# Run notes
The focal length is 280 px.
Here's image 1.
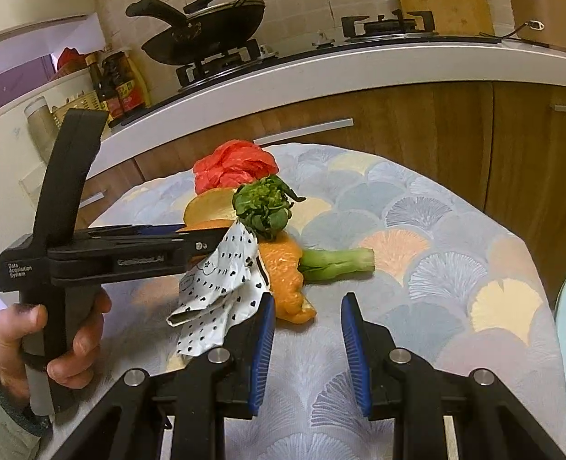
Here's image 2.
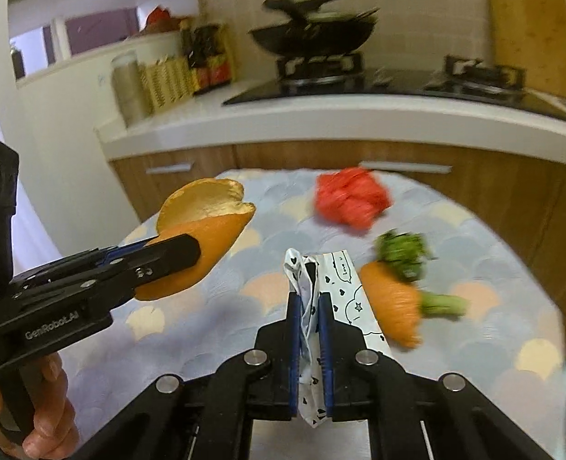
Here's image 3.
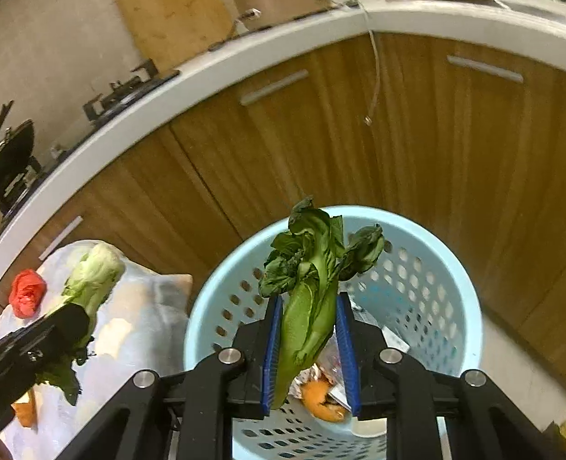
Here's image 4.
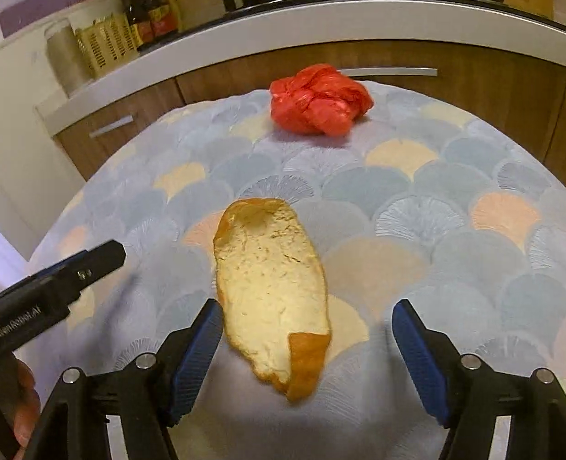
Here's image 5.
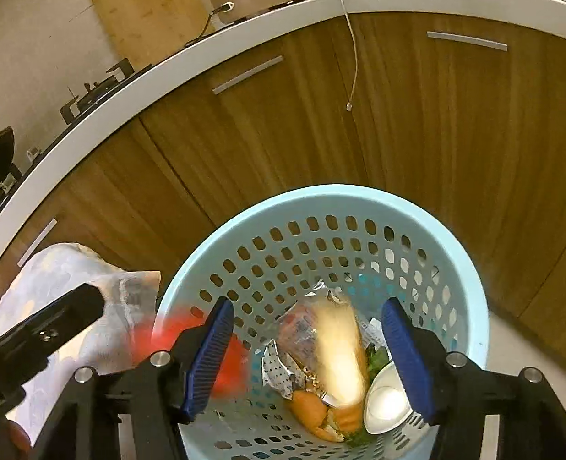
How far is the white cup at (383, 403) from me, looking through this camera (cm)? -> 22.5 cm or so.
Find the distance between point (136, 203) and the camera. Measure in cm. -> 46.5 cm.
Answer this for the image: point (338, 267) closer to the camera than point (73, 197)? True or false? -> True
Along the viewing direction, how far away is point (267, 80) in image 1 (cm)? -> I'd estimate 33.0 cm.
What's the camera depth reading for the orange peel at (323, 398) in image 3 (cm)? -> The orange peel at (323, 398) in image 3 sits about 34.2 cm away.
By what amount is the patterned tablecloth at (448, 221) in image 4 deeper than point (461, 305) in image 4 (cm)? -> Around 3.3 cm deeper.
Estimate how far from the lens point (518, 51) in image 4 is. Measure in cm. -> It's roughly 20.3 cm from the lens.
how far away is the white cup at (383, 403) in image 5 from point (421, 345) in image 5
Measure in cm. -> Roughly 20.6 cm.
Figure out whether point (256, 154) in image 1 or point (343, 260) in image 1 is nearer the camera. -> Going with point (343, 260) in image 1.
